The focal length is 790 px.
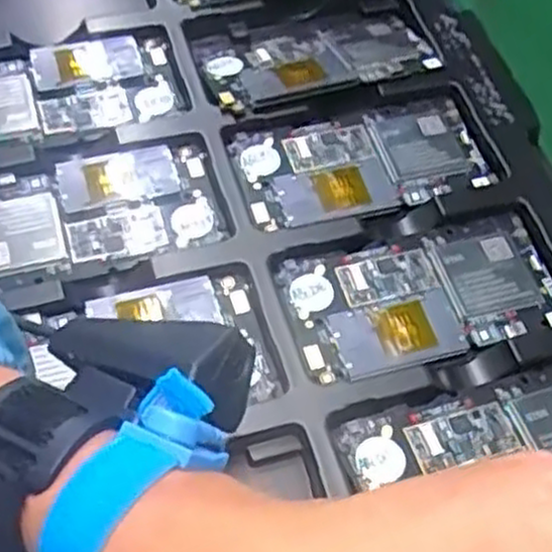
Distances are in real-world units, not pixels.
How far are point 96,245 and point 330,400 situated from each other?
134 mm

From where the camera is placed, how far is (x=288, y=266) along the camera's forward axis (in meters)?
0.372

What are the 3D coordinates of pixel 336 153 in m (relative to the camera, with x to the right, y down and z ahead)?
(0.031, -0.063, 0.416)

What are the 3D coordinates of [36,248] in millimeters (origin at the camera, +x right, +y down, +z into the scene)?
(-111, -12, 368)

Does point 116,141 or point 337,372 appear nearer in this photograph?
point 337,372

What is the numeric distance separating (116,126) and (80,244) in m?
0.073

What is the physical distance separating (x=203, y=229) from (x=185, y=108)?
0.077m

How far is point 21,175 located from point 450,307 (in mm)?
218

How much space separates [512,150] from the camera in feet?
1.358

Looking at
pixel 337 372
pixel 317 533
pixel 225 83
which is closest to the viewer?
pixel 317 533

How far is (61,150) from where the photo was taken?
405mm

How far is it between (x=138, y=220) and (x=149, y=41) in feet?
0.403

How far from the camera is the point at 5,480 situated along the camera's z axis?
21.1 cm

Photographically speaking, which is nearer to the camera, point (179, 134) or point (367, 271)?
point (367, 271)

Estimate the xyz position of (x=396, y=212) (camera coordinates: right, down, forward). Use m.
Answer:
(0.060, -0.031, 0.394)

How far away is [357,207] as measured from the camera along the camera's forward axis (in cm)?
39.1

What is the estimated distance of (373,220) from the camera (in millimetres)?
389

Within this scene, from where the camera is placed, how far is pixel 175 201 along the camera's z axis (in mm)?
393

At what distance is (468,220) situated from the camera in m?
0.389

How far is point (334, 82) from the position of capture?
1.431 feet

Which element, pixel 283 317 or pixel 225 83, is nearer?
pixel 283 317

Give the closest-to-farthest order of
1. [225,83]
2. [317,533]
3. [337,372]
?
1. [317,533]
2. [337,372]
3. [225,83]

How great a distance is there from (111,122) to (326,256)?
5.43 inches
